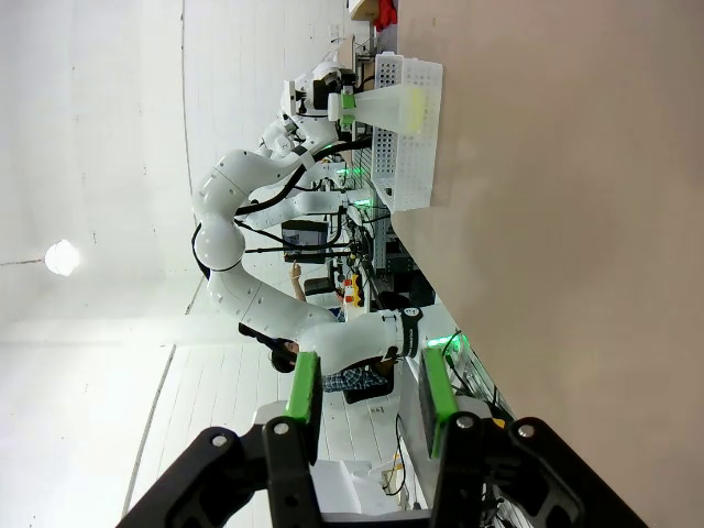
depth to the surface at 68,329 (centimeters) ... 357.5
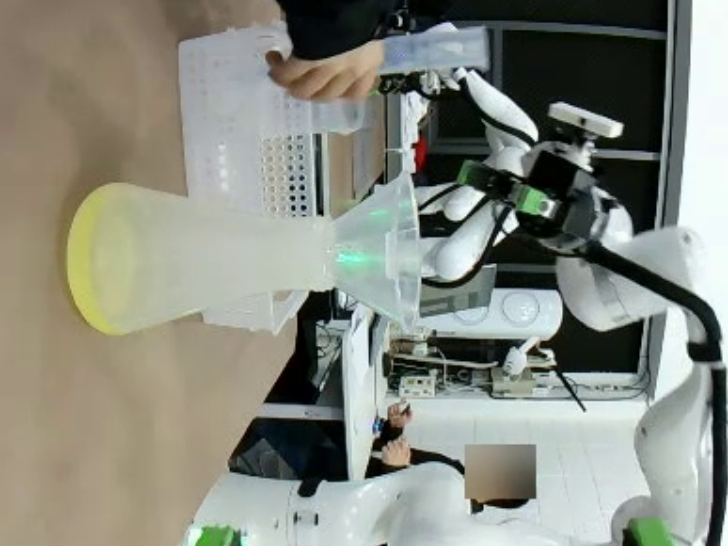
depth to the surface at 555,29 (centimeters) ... 418.6
